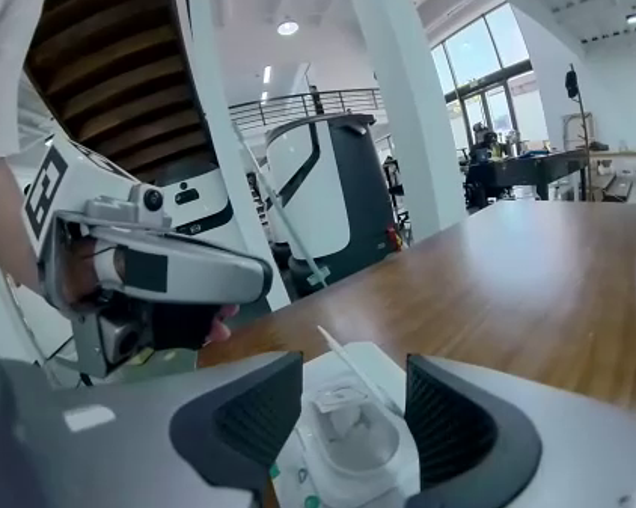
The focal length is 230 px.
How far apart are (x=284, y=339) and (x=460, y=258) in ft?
1.15

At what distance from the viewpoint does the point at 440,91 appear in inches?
32.50

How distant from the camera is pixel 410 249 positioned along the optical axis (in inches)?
19.80

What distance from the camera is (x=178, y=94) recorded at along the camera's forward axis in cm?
166.1

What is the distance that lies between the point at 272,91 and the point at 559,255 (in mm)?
7383

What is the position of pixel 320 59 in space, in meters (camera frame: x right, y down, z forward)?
(-0.103, -5.798, 5.541)

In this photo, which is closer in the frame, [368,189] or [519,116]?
[368,189]

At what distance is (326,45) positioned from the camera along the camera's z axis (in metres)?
5.33

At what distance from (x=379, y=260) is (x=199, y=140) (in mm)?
2197

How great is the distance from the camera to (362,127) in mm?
1219

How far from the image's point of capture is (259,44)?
4.83 meters

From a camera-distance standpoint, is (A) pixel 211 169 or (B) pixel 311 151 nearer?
(B) pixel 311 151

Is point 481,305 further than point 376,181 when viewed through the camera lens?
No

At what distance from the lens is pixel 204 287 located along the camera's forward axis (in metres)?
0.10

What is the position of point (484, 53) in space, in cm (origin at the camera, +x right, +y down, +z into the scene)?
(408.7, -517.5, 364.4)

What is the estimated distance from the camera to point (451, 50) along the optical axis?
4439 mm

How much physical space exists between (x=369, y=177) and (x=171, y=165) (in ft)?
7.66

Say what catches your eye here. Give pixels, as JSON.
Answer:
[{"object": "lid", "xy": [353, 361]}, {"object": "raised dispenser", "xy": [350, 431]}]
